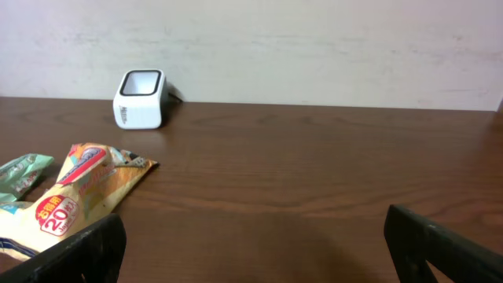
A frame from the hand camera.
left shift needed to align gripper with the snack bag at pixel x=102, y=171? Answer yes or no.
Yes.
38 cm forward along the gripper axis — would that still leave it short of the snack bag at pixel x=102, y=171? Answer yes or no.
No.
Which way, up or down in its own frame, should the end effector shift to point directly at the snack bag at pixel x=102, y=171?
Down.
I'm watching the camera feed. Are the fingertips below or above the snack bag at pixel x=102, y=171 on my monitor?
Below.
